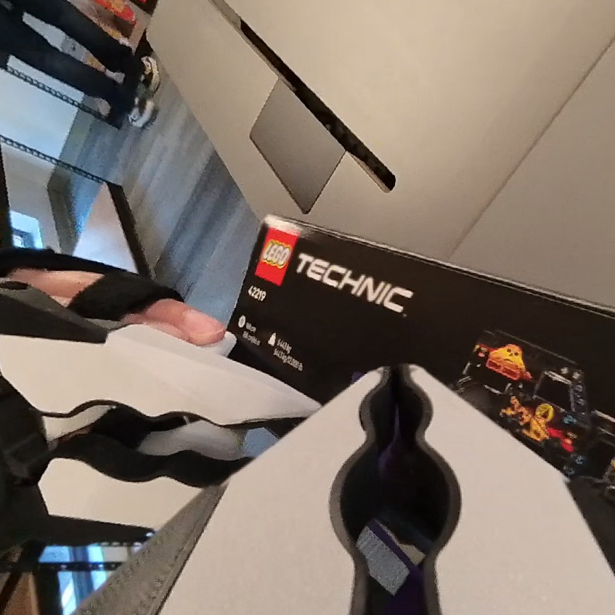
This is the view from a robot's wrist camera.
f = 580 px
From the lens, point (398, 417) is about 12.5 cm away.
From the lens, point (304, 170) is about 82.9 cm away.
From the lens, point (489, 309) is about 13.6 cm away.
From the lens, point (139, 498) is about 19.4 cm away.
